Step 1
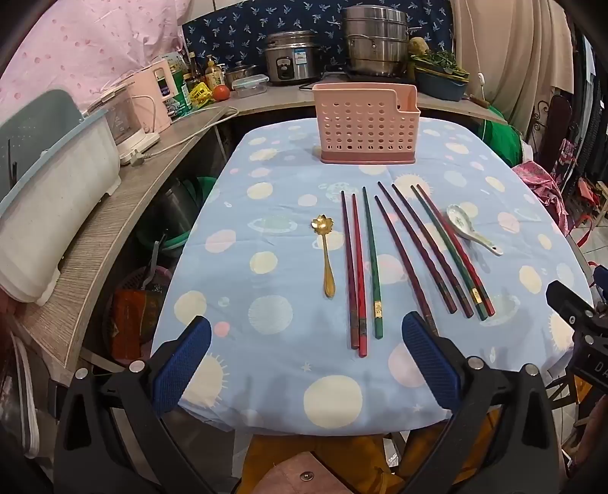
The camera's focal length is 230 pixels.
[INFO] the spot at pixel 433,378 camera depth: 0.07m
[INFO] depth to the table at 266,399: 0.18m
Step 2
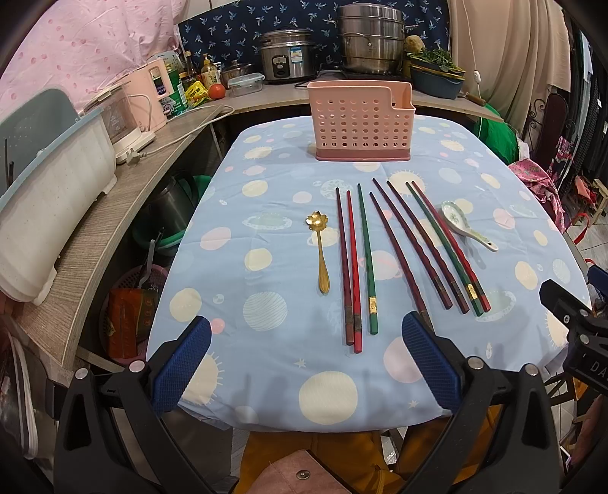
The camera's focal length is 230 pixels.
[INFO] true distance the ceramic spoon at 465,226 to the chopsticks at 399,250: 0.12m
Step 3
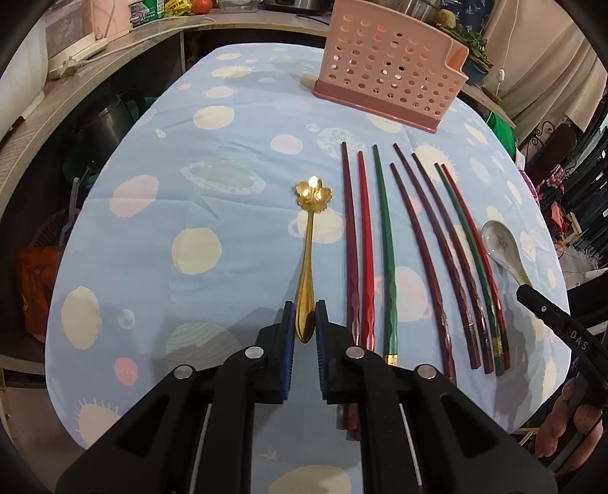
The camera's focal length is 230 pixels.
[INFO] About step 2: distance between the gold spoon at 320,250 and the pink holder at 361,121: 0.24m
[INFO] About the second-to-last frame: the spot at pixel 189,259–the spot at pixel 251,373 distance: 0.18m
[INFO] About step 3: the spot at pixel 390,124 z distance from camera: 0.25m
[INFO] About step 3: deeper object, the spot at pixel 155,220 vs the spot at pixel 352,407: the spot at pixel 155,220
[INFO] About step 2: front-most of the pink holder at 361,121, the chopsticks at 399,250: the chopsticks
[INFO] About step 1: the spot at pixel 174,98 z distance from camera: 0.64m
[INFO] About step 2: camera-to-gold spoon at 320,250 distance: 0.28m
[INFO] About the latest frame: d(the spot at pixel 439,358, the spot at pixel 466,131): 0.40m
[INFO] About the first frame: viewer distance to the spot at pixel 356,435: 0.16m
